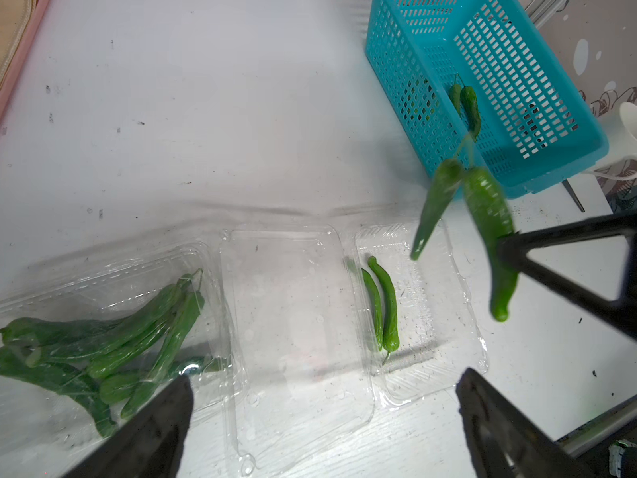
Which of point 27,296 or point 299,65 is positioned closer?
point 27,296

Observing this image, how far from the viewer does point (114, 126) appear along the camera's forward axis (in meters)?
0.302

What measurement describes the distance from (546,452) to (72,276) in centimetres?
34.2

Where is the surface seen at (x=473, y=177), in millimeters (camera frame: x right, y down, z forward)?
(108, -40, 185)

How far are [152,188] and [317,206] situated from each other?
0.187 m

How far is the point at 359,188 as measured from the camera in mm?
366

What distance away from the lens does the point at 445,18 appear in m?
0.471

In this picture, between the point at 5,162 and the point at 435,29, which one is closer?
the point at 5,162

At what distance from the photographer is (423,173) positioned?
0.405m

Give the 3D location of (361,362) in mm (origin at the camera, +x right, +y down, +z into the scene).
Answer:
(48, 130, 302)

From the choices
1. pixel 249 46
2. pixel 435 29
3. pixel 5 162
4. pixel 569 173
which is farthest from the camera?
pixel 435 29

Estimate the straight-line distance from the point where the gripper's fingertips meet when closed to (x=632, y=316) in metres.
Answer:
0.153

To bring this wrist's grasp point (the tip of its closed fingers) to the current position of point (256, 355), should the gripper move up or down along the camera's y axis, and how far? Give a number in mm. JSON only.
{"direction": "down", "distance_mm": 62}

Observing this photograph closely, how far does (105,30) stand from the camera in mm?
331

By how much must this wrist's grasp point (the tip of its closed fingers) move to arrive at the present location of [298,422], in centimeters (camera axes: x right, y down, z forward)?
(-2.0, 12.2, 17.4)

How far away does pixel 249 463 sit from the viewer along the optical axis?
250mm

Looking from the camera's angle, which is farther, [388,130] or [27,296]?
[388,130]

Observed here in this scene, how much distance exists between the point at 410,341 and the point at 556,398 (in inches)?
8.85

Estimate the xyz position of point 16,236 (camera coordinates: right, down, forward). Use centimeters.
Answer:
(-28.0, -0.3, 25.0)

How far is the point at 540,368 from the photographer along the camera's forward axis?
364 mm

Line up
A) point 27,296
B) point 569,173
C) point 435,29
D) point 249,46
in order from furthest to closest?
point 435,29 > point 249,46 > point 569,173 > point 27,296

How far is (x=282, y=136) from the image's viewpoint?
35.7 cm

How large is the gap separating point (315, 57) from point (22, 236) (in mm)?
411

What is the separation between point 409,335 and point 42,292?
375 millimetres

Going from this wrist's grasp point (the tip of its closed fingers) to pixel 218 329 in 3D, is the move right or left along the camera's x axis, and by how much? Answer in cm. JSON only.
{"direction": "left", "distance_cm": 10.2}

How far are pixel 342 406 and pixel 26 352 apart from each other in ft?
0.883

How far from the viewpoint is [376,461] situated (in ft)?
0.915
